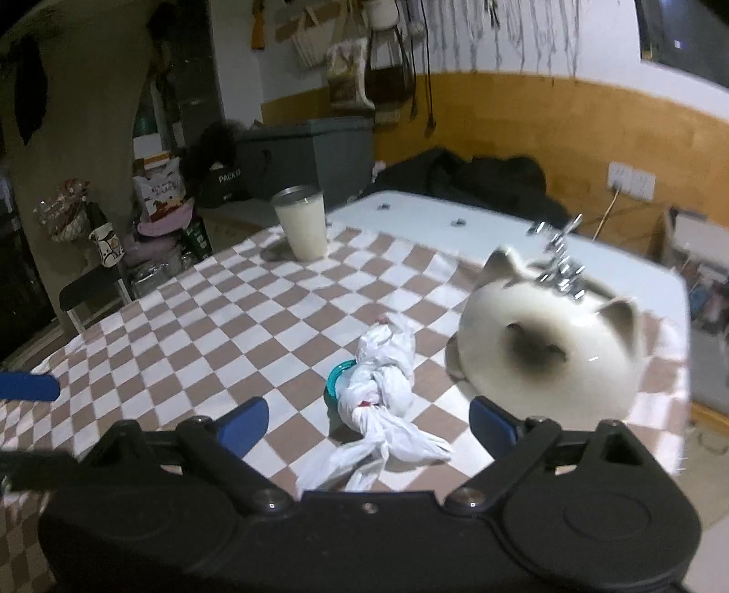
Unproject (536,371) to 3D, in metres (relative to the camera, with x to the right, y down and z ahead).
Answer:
(0.115, 0.039, 0.217)

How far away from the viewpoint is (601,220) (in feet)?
3.05

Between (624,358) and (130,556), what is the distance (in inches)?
10.37

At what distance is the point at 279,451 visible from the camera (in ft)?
0.84

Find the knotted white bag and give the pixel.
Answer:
[385, 379]

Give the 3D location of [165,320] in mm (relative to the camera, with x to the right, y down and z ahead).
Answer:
(-304, 6, 430)

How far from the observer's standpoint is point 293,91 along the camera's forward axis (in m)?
1.61

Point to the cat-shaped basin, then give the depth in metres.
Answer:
(547, 351), 0.209 metres

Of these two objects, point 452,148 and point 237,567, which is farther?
point 452,148

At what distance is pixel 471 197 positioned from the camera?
85.7 cm

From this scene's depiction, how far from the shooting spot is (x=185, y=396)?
31.1 centimetres

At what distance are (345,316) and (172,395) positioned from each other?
0.716ft

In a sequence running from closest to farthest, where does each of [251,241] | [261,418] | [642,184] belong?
[261,418], [251,241], [642,184]

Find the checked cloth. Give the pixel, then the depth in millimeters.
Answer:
(227, 319), 416 millimeters

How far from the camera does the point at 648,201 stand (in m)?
0.77

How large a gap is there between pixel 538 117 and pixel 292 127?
957mm

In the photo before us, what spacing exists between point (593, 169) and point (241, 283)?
1.10 metres

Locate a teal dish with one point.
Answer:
[338, 381]

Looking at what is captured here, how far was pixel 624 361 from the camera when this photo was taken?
0.19 meters

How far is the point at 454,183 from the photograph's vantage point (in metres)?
0.92
